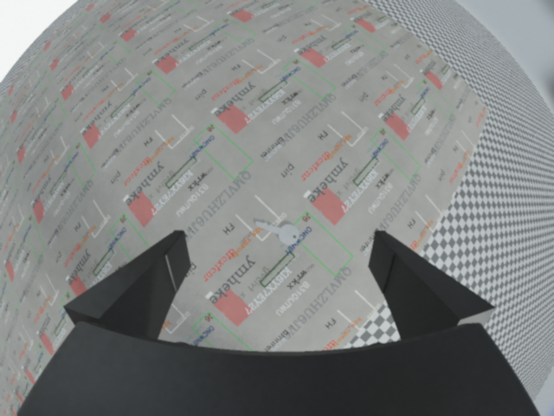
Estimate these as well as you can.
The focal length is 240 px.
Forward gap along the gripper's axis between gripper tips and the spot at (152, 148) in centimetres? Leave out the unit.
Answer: 21.8
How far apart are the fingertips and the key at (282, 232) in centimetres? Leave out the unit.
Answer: 18.3
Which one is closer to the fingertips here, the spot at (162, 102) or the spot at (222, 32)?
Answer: spot at (162, 102)
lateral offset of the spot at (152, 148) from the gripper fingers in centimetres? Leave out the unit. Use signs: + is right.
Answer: -18.2
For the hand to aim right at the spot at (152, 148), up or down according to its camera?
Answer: up
